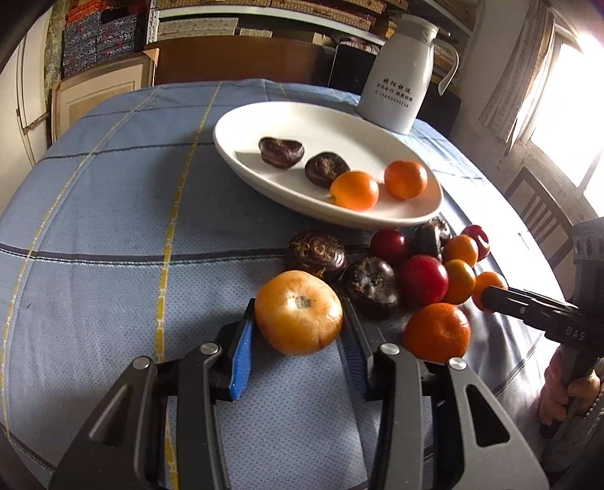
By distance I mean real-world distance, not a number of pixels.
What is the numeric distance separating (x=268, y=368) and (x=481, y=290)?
183 mm

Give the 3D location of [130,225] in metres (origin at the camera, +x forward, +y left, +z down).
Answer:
(0.147, 0.133, -0.018)

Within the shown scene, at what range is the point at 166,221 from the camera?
158 mm

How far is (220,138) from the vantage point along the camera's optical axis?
18.1 cm

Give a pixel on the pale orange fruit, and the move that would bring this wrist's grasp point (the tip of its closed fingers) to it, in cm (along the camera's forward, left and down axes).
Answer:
[298, 312], offset (-3.3, 0.0, -0.7)

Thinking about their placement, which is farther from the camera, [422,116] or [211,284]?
[422,116]

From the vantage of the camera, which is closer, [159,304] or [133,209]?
[159,304]

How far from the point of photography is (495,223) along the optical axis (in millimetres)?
292

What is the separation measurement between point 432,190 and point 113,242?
0.309 meters

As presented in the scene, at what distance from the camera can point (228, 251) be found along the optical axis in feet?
0.506

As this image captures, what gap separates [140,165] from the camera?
0.195 meters

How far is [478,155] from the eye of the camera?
111.7cm

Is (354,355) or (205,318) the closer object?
(354,355)

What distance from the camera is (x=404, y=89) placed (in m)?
0.363

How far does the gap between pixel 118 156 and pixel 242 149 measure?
159 mm

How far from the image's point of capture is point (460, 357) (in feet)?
0.330

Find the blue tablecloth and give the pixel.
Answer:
[94,211]

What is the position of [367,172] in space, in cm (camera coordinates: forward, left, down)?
(25.9, -8.2, -9.1)

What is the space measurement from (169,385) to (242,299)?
7.4 centimetres
